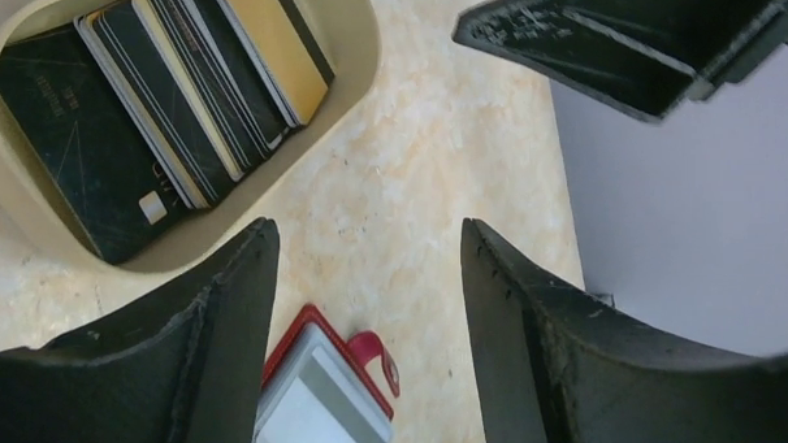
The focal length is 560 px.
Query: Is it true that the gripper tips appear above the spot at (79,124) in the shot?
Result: No.
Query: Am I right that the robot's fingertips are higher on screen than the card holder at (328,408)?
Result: Yes.
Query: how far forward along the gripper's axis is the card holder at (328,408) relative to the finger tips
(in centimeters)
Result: Roughly 0.7 cm ahead of the tips.
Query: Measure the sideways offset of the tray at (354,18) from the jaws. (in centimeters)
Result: It comes to 0.8 cm left.
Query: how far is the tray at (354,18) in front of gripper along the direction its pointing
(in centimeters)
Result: Around 16.7 cm to go.
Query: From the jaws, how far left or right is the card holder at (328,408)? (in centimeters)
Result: About 2.0 cm left.
